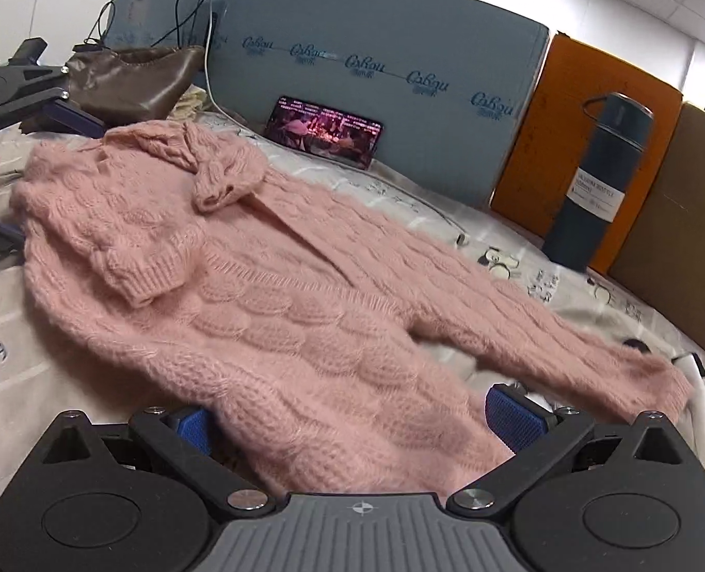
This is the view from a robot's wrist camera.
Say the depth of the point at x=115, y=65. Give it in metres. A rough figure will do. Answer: about 0.43 metres
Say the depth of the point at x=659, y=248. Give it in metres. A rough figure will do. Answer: about 0.39 metres
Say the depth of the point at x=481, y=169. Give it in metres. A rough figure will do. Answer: about 0.47 metres
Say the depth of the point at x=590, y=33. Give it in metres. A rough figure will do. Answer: about 2.56 metres
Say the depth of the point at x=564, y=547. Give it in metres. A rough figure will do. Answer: about 0.04 metres
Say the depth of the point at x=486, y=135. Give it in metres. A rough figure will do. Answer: about 0.45 metres
